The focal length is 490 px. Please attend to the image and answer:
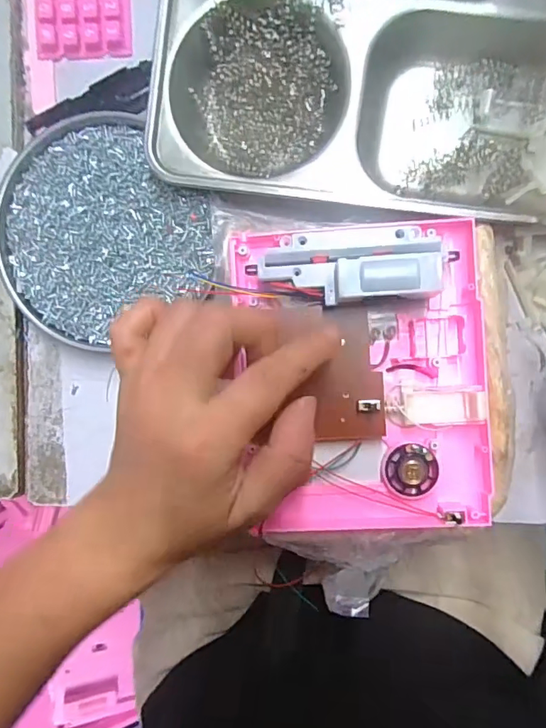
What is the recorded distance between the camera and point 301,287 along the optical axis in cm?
25.6

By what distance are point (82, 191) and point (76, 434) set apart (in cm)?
15.4

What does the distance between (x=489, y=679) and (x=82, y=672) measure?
0.512 metres

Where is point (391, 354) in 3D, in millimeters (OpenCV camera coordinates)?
(66, -5, 272)

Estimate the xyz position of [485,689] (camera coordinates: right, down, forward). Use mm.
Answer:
(143, 218, 326)

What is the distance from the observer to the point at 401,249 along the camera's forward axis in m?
0.251

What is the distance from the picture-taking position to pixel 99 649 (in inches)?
24.79

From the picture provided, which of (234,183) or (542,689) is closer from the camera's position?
(234,183)

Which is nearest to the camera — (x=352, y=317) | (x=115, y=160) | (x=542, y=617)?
(x=352, y=317)

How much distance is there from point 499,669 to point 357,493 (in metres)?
0.184

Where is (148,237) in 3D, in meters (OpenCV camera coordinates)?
(-0.076, -0.077, 0.305)

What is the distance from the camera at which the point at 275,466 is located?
0.710ft

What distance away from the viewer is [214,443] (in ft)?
0.660

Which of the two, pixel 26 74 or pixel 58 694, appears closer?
pixel 26 74

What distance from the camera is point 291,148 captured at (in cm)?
28.2

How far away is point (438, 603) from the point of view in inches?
13.93

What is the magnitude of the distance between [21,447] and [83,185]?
171 millimetres

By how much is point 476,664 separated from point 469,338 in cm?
23.4

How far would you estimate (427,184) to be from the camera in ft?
0.965

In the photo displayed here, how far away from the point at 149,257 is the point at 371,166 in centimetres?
14.3

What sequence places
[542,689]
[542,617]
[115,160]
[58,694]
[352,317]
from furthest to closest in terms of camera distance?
[58,694], [542,617], [542,689], [115,160], [352,317]

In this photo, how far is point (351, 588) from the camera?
28.6 centimetres

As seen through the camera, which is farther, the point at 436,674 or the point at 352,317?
the point at 436,674
